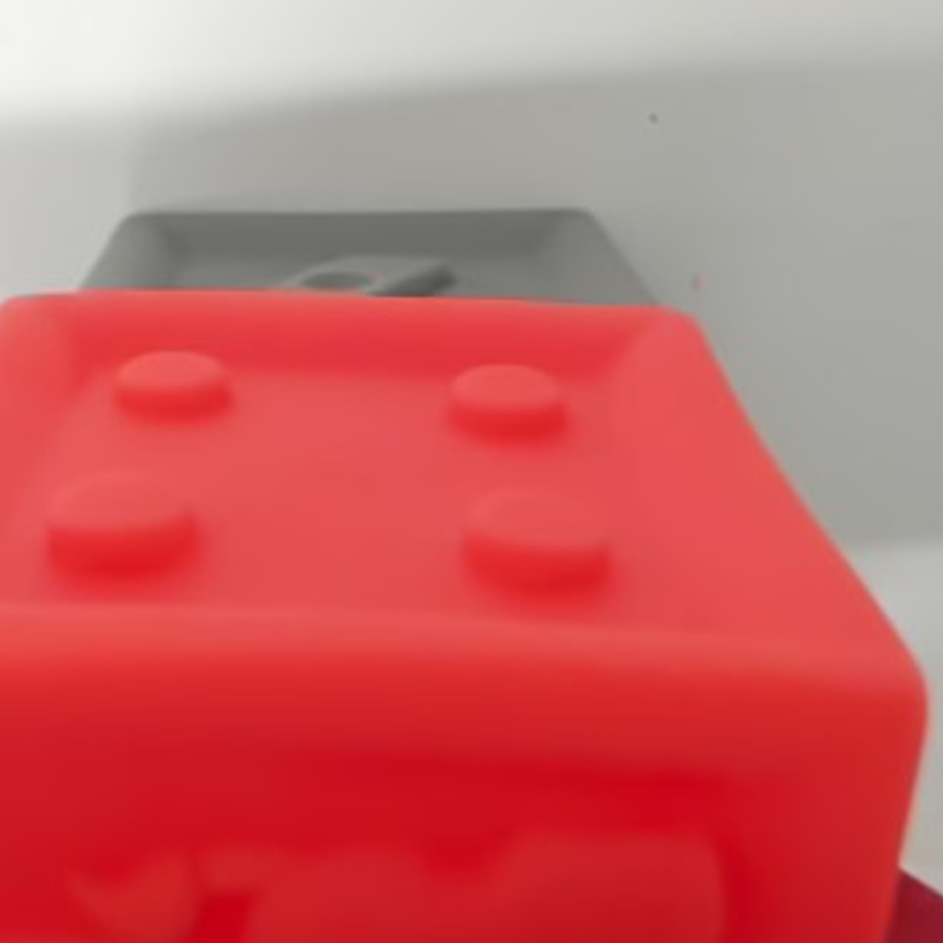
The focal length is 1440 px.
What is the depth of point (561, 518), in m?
0.07
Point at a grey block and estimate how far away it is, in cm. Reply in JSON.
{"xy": [535, 252], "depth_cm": 15.8}
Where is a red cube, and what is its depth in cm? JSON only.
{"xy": [270, 647], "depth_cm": 6.7}
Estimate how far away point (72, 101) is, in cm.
16.3
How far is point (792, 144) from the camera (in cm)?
16.3
